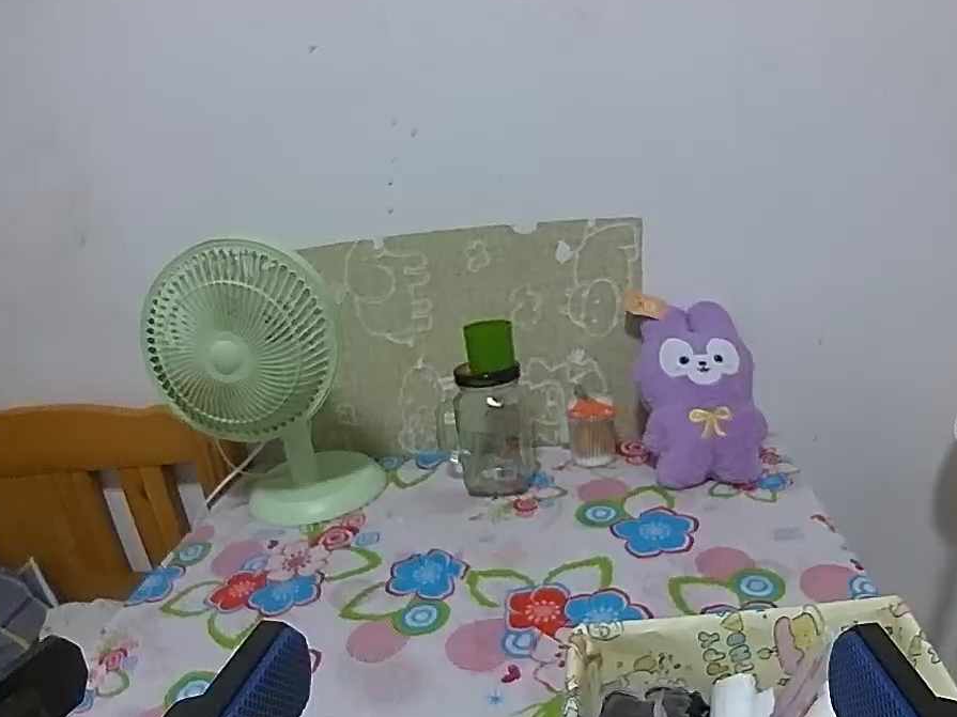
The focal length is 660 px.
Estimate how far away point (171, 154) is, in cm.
69.3
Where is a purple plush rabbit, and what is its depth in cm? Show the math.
Pixel: (707, 429)
Edge pixels: (646, 404), (750, 389)
Size in pixels = √((750 − 646)² + (404 − 389)²) = 105 px
True size ≈ 11.9 cm
Distance from the camera = focal length × true size / size in pixels = 660 × 11.9 / 105 = 74.8 cm
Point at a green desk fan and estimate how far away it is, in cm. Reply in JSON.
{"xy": [237, 323], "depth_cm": 56.2}
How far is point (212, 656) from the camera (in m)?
0.477
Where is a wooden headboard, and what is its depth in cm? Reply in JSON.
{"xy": [24, 467], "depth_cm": 82.5}
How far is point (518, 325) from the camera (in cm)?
79.9
